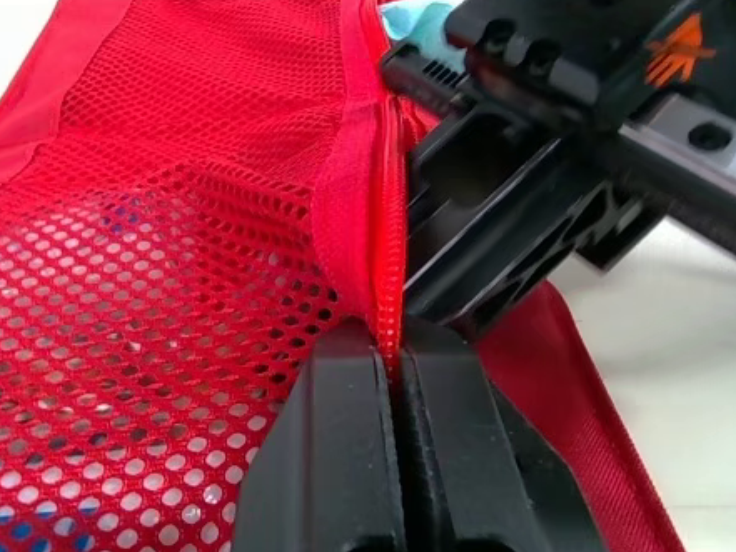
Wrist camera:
farther object (pixel 419,494 | pixel 615,359) - pixel 615,359
the first-aid pouch @ 80,304 distance to camera - 4.9 in
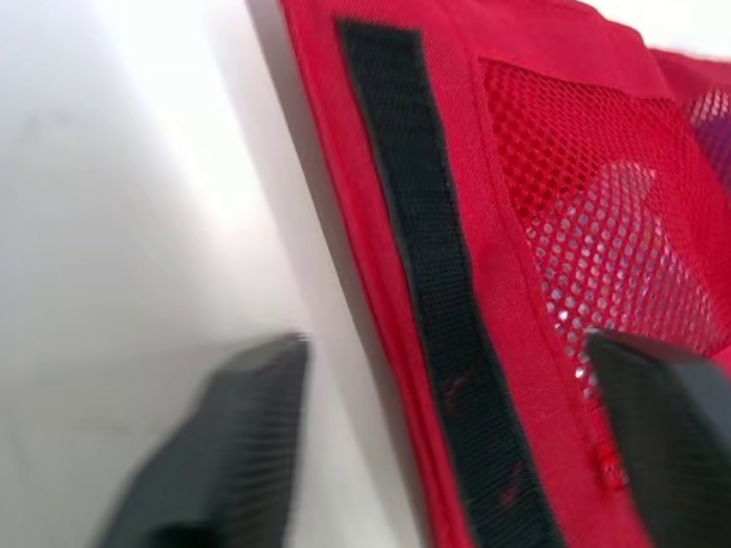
farther object (the black hook-and-loop strip @ 447,324 | pixel 580,283) - pixel 580,283
pixel 614,323 distance to camera - 5.4 in
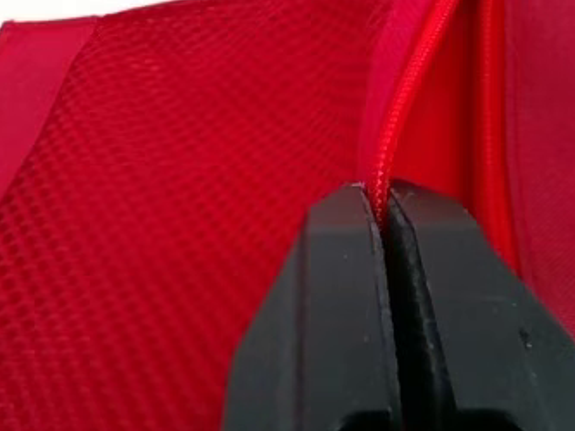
farther object (the zipper @ 413,87 | pixel 123,193) - pixel 123,193
pixel 88,59 distance to camera - 6.9 in
